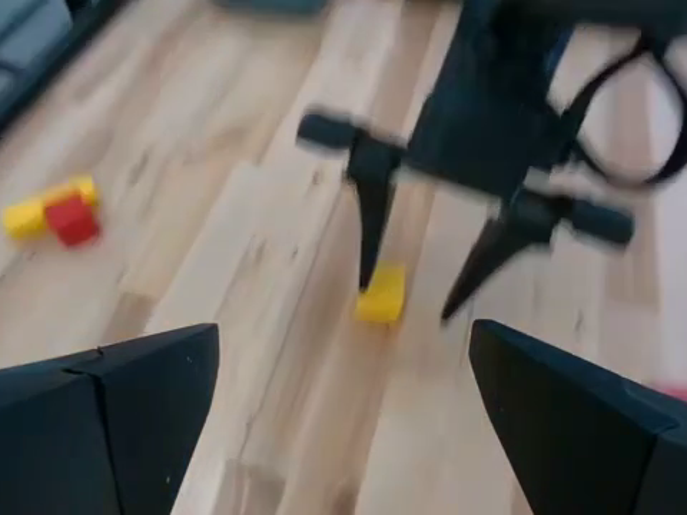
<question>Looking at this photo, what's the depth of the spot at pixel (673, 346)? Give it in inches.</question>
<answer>13.6 in</answer>
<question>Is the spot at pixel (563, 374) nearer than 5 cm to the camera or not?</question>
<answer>no</answer>
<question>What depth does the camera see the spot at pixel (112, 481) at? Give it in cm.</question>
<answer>5.8 cm</answer>
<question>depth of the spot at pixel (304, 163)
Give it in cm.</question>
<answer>41.6 cm</answer>
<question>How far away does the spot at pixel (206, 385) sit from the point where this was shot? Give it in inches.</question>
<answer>3.7 in</answer>
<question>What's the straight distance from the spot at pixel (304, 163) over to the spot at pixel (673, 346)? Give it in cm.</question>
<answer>31.4 cm</answer>
